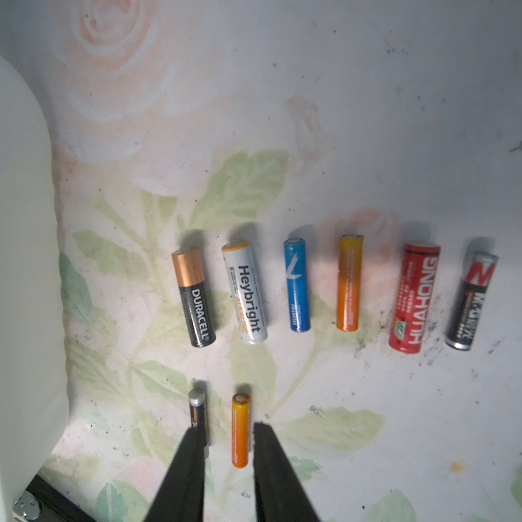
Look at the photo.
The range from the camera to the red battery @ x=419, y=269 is 12.7cm.
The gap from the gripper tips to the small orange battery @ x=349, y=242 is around 9.2cm.
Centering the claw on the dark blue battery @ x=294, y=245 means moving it 3.4cm right and 3.6cm up.
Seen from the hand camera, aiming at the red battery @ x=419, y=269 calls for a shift up.
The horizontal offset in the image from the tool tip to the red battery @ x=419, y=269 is 8.6cm right.
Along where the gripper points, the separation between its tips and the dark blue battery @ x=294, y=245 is 6.4cm.
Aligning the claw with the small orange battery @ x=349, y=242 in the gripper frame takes 5.8cm right and 3.9cm up.
